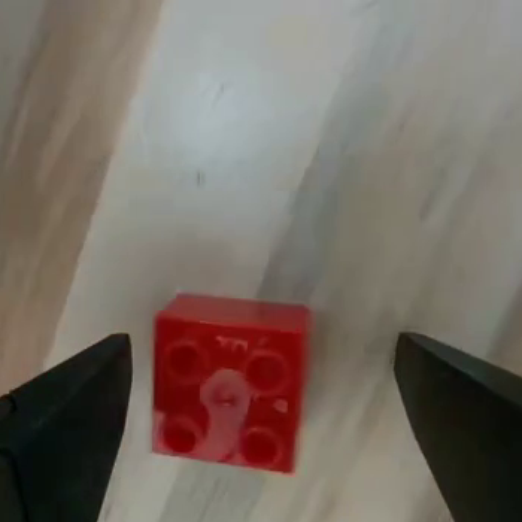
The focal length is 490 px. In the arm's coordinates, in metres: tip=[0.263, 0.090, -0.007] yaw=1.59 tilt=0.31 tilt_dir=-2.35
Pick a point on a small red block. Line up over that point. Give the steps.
Small red block: at (231, 382)
Spot straight below the gripper: (271, 357)
Offset right in the picture ≈ -0.006 m
Offset up in the picture ≈ -0.001 m
Picture right, in the arm's axes = (cos(yaw), sin(yaw)) = (cos(1.59), sin(1.59)) = (-0.019, 1.000)
Picture up, in the arm's axes = (-sin(yaw), cos(yaw)) = (-1.000, -0.019)
Move = offset right * picture right + offset up * picture up = -0.006 * (-0.019, 1.000) + (-0.001) * (-1.000, -0.019) = (0.001, -0.006) m
Target = tip + move = (0.263, 0.090) + (0.001, -0.006) = (0.264, 0.084) m
Length of the move = sqrt(0.001^2 + (-0.006)^2) = 0.006 m
Lined up before moving (within 0.02 m)? 0.006 < 0.02, so yes
